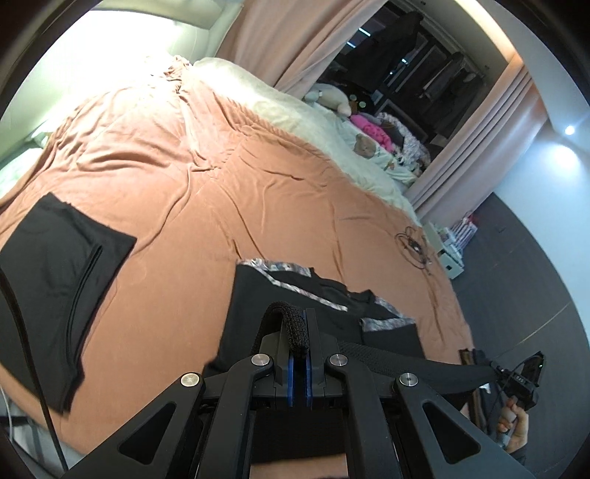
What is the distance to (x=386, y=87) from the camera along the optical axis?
1790 millimetres

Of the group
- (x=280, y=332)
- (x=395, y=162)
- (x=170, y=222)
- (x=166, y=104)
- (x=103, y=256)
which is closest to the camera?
(x=280, y=332)

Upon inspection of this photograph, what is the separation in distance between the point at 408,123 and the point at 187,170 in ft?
8.147

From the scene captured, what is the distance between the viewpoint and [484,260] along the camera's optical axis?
1.442 metres

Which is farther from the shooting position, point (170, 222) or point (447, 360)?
point (447, 360)

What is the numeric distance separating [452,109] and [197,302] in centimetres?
230.7

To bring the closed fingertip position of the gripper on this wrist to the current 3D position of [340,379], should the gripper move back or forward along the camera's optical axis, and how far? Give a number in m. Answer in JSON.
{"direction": "back", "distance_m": 0.060}

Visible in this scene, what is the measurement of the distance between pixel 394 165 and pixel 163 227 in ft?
5.642

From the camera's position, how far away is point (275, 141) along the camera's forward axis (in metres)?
0.835

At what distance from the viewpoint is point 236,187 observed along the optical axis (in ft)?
1.842

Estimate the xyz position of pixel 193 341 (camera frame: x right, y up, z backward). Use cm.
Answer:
(-14.2, -12.0, -27.2)

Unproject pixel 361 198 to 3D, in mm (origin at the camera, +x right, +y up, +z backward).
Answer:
(283, 243, -955)

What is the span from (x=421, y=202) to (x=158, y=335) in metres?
1.934

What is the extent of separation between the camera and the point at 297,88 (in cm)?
118.5

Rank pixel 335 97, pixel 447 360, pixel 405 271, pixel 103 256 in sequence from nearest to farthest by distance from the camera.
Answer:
pixel 103 256
pixel 447 360
pixel 405 271
pixel 335 97

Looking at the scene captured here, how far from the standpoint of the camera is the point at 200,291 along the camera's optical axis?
32.9 centimetres

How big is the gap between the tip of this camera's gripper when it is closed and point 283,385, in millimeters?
63

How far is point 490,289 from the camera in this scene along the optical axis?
130.0 centimetres

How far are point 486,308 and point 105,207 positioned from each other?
7.020 feet

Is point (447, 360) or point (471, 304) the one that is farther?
point (471, 304)

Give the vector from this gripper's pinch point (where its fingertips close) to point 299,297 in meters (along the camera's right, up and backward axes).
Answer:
(0.005, -0.046, -0.286)

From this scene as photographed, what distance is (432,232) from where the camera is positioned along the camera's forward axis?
5.343 feet

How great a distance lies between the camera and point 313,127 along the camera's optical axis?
945mm

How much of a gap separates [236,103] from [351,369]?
96.2cm

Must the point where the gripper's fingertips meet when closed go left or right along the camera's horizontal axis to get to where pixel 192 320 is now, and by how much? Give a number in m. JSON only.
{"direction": "left", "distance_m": 0.149}

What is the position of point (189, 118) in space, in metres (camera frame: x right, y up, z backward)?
(-0.343, 0.432, -0.573)
